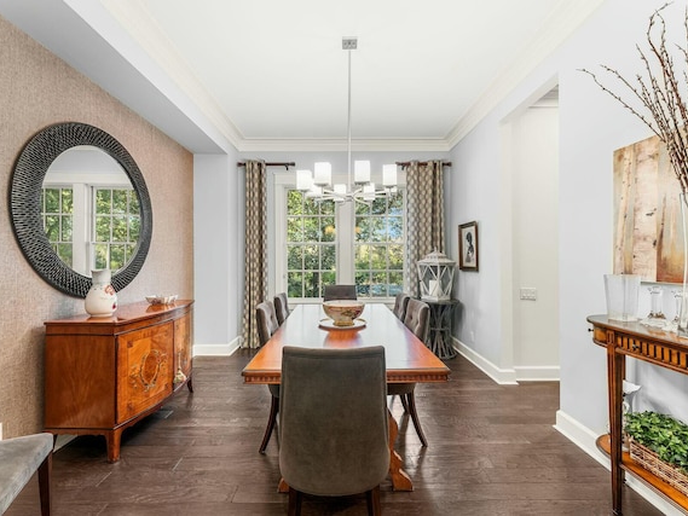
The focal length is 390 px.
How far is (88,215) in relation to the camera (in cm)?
284

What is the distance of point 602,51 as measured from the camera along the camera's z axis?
7.57 ft

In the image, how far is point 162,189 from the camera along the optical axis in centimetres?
406

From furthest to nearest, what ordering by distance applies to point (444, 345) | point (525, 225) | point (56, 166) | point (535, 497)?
point (444, 345)
point (525, 225)
point (56, 166)
point (535, 497)

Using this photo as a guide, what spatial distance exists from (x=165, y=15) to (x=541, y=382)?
446 centimetres

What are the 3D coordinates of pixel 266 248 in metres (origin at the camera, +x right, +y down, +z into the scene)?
(-1.06, -0.13, 5.28)

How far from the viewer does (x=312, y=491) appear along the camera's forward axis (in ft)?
5.08

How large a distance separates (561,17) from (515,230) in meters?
1.87

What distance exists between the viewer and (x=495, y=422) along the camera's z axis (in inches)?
115

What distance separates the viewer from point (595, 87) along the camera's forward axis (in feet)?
7.81

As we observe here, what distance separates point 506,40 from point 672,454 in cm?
284

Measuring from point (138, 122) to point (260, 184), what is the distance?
1828 mm

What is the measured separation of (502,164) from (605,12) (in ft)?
5.31

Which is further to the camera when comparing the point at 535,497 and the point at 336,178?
the point at 336,178

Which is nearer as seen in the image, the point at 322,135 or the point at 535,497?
the point at 535,497

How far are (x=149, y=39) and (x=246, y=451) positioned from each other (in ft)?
9.58

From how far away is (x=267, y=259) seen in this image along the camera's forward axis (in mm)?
5335

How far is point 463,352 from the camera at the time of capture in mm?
4800

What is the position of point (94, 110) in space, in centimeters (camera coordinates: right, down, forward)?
(-190, -113, 294)

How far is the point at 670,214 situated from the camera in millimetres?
1832

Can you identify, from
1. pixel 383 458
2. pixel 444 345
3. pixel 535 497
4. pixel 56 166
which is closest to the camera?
pixel 383 458

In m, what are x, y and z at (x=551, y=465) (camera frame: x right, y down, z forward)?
(1.24, 1.24, 2.32)

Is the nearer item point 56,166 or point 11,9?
point 11,9
